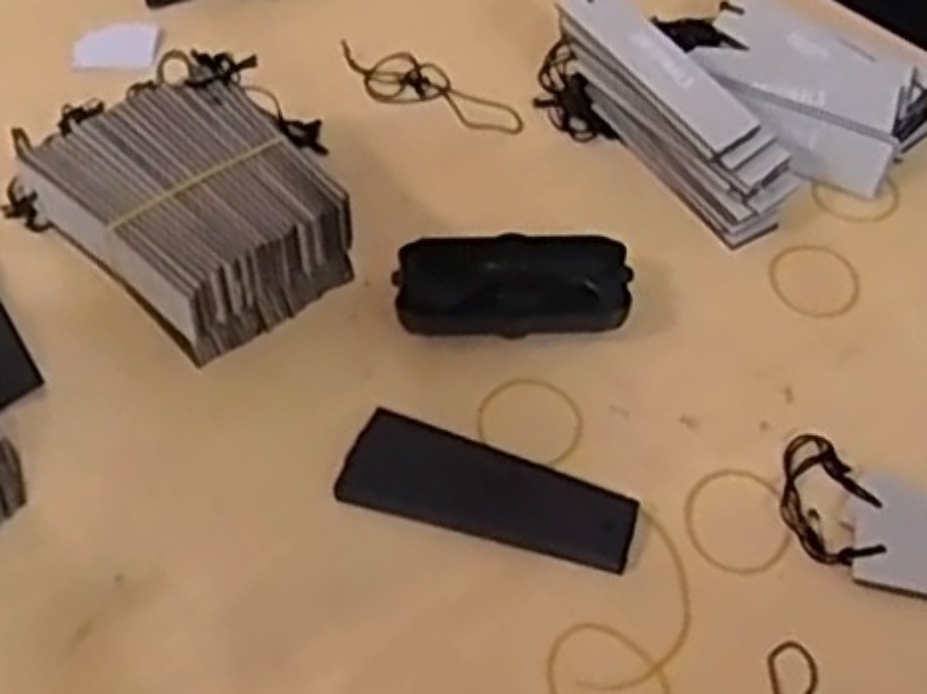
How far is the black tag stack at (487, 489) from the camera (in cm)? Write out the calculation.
Opposite edges: (346, 453), (636, 529)
True size ~ 12.8 cm
Size in pixels = sqrt((636 - 346)**2 + (529 - 453)**2) = 300 px
Focal length ~ 1220 px
Depth = focal length * true size / size in pixels = 1220 * 12.8 / 300 = 52.1 cm
